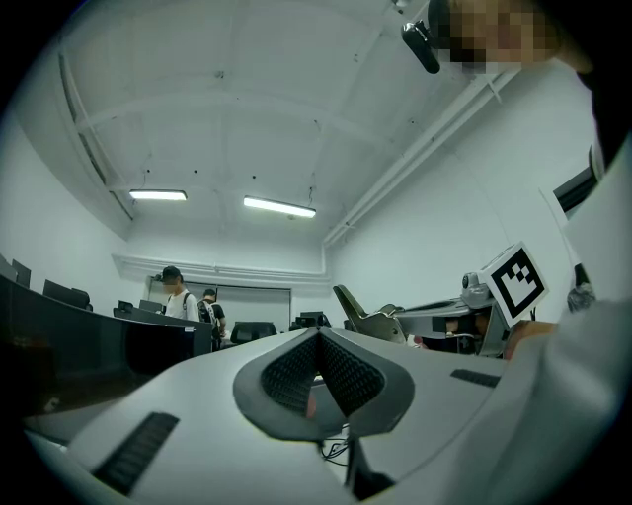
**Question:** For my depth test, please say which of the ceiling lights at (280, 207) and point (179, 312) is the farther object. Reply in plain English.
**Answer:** The farther one is the ceiling lights at (280, 207).

